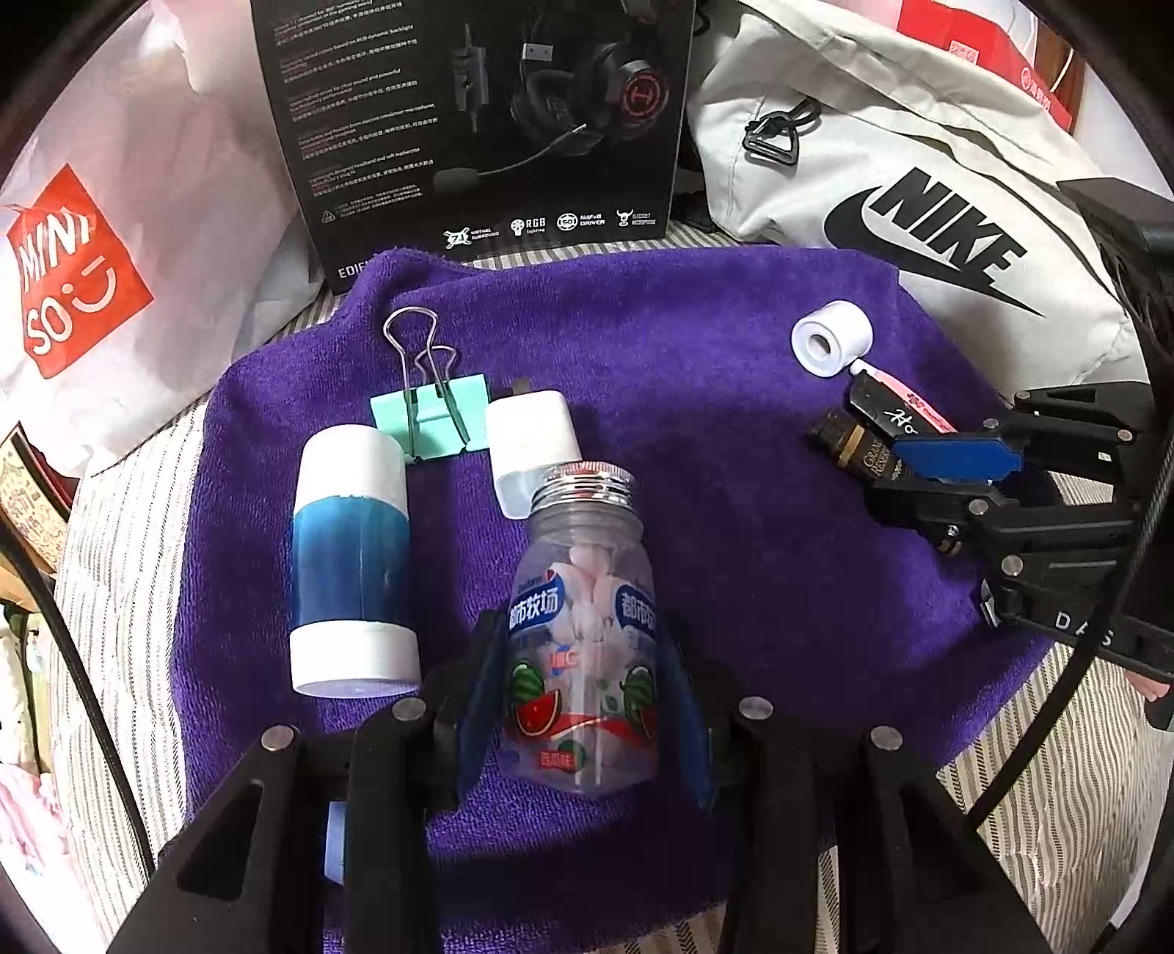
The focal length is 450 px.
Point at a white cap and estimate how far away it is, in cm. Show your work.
Position in the image: (533, 448)
Endpoints: (491, 461), (579, 447)
Apparent size = √((579 - 491)² + (461 - 447)²) = 89 px
True size ≈ 2.5 cm
Depth = focal length · true size / apparent size = 450 · 2.5 / 89 = 12.6 cm
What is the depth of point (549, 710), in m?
0.086
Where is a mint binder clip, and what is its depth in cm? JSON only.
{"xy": [430, 419], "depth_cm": 14.6}
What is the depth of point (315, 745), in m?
0.066
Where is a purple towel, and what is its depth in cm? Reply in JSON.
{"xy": [698, 441], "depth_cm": 15.9}
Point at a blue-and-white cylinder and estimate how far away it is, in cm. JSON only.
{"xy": [349, 566], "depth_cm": 10.2}
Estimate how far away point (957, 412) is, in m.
0.159
